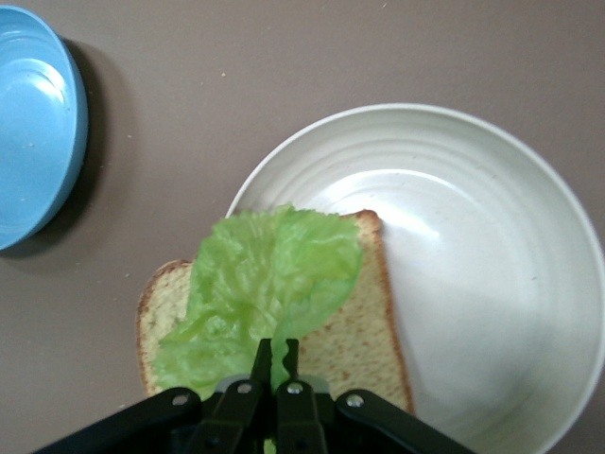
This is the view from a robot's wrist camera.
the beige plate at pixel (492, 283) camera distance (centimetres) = 18.8
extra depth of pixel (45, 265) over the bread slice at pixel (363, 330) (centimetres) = 10.9
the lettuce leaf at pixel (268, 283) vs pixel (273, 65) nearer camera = lettuce leaf at pixel (268, 283)
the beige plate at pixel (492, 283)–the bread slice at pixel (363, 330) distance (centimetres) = 7.1
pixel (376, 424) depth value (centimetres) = 9.9
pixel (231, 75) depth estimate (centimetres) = 25.3
